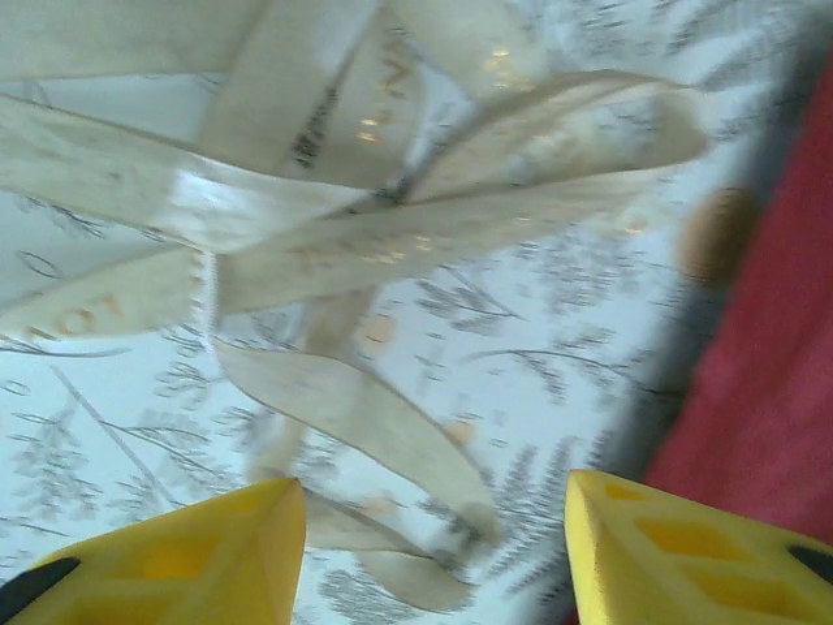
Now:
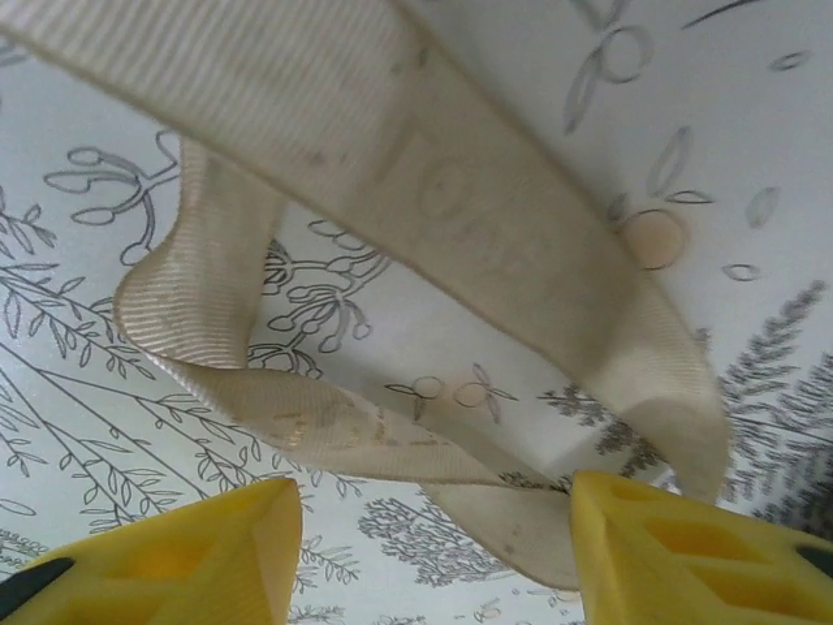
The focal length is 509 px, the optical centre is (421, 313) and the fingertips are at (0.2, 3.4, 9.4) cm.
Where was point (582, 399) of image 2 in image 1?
[437, 504]
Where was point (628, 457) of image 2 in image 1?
[465, 536]
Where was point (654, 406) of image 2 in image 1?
[473, 507]
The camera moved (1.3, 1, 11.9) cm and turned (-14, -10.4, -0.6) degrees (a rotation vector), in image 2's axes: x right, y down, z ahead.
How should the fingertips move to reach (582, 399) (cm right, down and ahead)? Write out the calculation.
Same point in image 1: (437, 504)
Lens distortion: small
Without the rotation = (437, 504) rotated by (14, 10.4, 0.6) degrees = (526, 374)
Shift in x = 526 - 582 = -56 px
Pixels from centre = 526 - 421 = 105 px
Depth = (focal length × move right - pixels from centre × move ahead) / shift = (509 × 1.3 - 105 × 11.9) / (-56) = (661.7 - 1249.5) / (-56) = -587.8 / (-56) = 10.5 cm
Right of the camera = (x - centre x) × depth / focal length = (582 - 421) × 10.5 / 509 = 3.3 cm
Down from the camera = (y - centre y) × depth / focal length = (399 - 313) × 10.5 / 509 = 1.8 cm
From the fingertips = (right, down, depth) - fingertips = (3.3, 1.8, 10.5) - (0.2, 3.4, 9.4) = (3.1, -1.6, 1.1) cm
Between the fingers? no
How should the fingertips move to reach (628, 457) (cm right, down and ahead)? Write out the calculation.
Same point in image 1: (465, 536)
Lens distortion: small
Without the rotation = (465, 536) rotated by (14, 10.4, 0.6) degrees = (553, 405)
Shift in x = 553 - 628 = -75 px
Pixels from centre = 553 - 421 = 132 px
Depth = (focal length × move right - pixels from centre × move ahead) / shift = (509 × 1.3 - 132 × 11.9) / (-75) = (661.7 - 1570.8) / (-75) = -909.1 / (-75) = 12.1 cm
Right of the camera = (x - centre x) × depth / focal length = (628 - 421) × 12.1 / 509 = 4.9 cm
Down from the camera = (y - centre y) × depth / focal length = (457 - 313) × 12.1 / 509 = 3.4 cm
From the fingertips = (right, down, depth) - fingertips = (4.9, 3.4, 12.1) - (0.2, 3.4, 9.4) = (4.7, 0.0, 2.7) cm
Between the fingers? no
